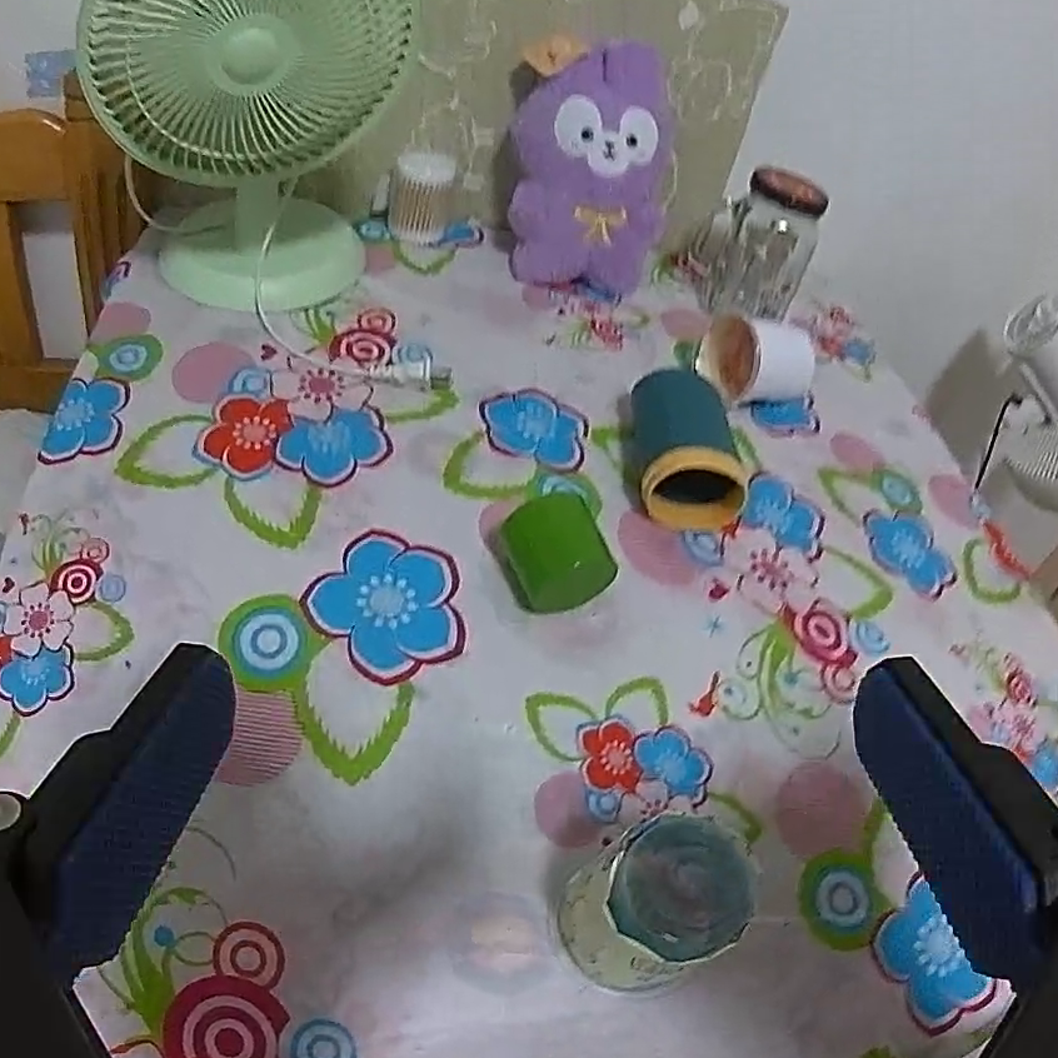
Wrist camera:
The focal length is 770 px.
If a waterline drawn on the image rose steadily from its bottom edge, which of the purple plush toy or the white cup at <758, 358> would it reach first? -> the white cup
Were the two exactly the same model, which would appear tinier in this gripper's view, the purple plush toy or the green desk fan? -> the purple plush toy
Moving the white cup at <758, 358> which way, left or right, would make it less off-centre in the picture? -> left
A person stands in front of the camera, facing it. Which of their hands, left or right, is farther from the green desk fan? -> left
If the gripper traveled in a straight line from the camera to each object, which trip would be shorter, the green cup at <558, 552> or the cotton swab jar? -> the green cup
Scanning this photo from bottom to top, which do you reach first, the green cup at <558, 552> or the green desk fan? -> the green cup
